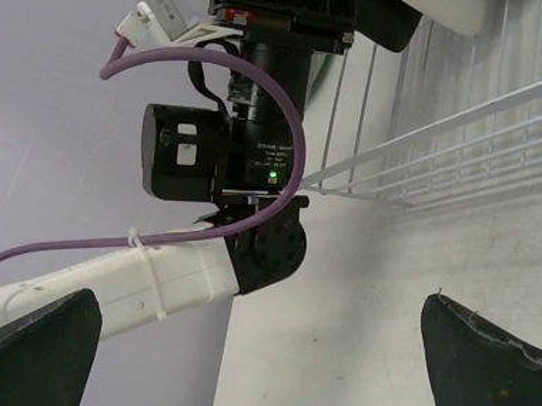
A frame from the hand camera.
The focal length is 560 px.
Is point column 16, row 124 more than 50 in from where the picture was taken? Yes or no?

No.

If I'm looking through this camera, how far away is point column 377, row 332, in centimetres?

49.8

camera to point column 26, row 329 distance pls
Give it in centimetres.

11.0

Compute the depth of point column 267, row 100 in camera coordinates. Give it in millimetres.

419

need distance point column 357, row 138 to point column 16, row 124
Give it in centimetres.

46.8

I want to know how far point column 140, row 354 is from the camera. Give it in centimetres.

79.2

